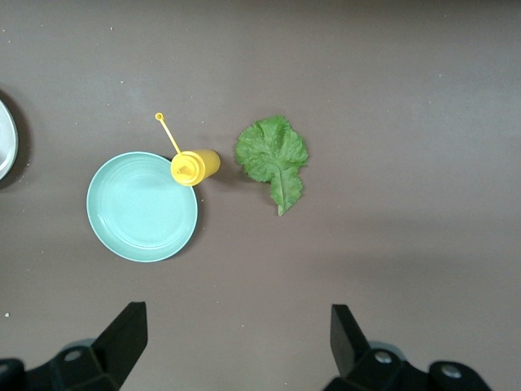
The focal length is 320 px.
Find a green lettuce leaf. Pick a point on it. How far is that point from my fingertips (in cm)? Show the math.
Where the fingertips would meet: pixel (241, 311), depth ≈ 16.4 cm
Green lettuce leaf: pixel (270, 150), depth ≈ 54.4 cm
Ahead = object depth − fingertip depth = 54.4 − 16.4 = 38.0 cm
Right of the fingertips ≈ 2.5 cm
Down from the fingertips ≈ -14.0 cm
Straight-line distance = √(ahead² + right² + down²) = √(38.0² + 2.5² + (-14.0)²) = 40.6 cm
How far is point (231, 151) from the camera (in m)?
0.56
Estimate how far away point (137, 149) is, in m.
0.56
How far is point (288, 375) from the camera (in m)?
0.62
